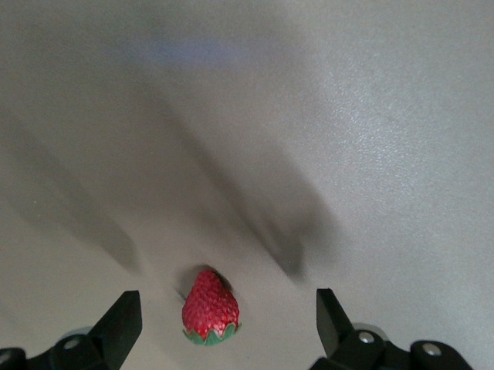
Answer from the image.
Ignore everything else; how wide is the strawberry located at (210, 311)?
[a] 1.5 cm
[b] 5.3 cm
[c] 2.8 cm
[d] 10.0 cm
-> [c] 2.8 cm
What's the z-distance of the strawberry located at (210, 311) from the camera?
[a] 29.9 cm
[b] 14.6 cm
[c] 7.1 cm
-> [b] 14.6 cm
